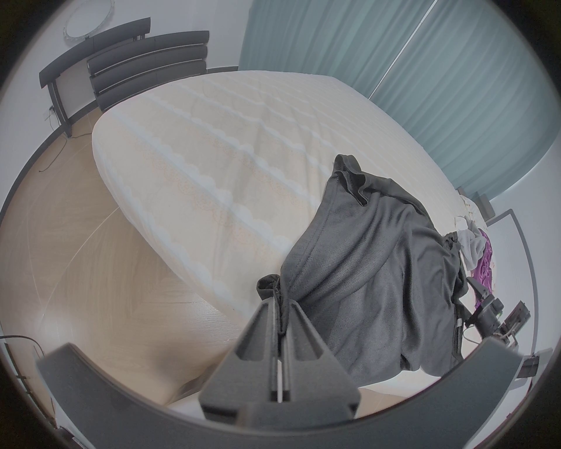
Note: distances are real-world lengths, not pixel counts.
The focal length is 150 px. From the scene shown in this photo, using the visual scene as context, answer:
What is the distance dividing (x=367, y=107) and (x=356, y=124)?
1.652 feet

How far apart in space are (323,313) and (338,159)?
0.226 m

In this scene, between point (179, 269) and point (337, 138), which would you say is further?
point (337, 138)

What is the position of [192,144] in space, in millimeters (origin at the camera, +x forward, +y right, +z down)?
(176, -120, -110)

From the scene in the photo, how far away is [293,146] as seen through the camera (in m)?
0.231

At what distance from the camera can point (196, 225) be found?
14.1cm

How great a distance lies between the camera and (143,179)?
0.140 meters

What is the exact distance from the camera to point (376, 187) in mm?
214

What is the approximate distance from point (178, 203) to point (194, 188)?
0.080 ft

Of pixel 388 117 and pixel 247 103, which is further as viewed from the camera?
pixel 388 117

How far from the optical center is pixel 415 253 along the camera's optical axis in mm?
206

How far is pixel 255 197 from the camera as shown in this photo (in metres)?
0.171

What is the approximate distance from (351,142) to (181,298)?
2.257 feet

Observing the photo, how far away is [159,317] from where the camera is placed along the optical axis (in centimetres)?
38.0

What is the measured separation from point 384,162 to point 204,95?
45.9 cm

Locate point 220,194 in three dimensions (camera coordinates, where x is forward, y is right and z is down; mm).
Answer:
(159, -66, -33)

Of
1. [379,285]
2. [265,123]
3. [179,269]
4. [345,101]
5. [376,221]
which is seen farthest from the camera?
[345,101]

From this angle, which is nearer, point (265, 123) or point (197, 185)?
point (197, 185)

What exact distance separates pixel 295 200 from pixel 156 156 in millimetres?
193

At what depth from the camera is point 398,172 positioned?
1.133 ft

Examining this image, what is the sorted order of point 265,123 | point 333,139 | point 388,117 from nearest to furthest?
point 265,123
point 333,139
point 388,117

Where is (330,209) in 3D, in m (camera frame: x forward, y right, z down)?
(0.184, 0.063, -0.019)

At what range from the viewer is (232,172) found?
0.175m
